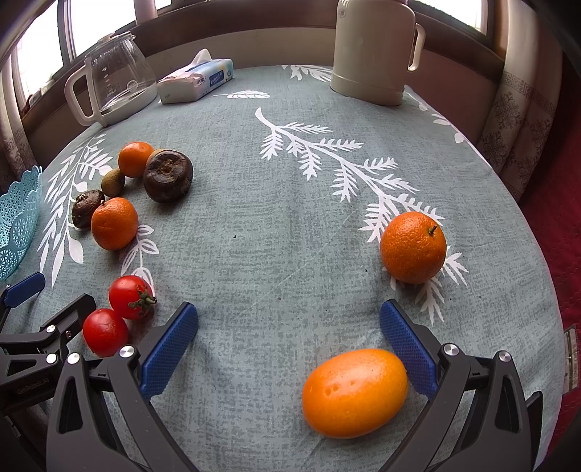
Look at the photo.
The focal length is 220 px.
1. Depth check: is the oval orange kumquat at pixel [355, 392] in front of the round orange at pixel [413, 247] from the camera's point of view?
yes
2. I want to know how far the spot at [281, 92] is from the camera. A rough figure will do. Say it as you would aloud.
twenty-eight centimetres
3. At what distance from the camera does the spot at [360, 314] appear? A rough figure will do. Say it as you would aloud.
eleven centimetres
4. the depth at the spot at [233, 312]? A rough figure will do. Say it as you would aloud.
eleven centimetres
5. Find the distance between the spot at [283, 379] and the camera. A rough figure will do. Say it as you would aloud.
nine centimetres
